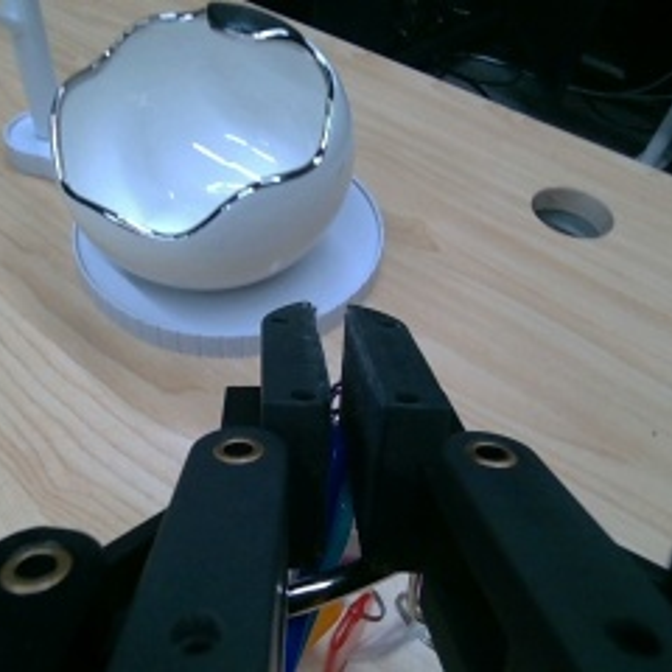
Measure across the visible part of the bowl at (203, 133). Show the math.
True size ~ 12.5 cm
Edge pixels: (102, 250), (310, 42)
Apparent size = sqrt((310 - 102)**2 + (250 - 42)**2) = 294 px
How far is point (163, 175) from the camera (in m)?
0.318
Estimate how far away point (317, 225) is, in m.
0.264
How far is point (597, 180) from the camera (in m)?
0.396
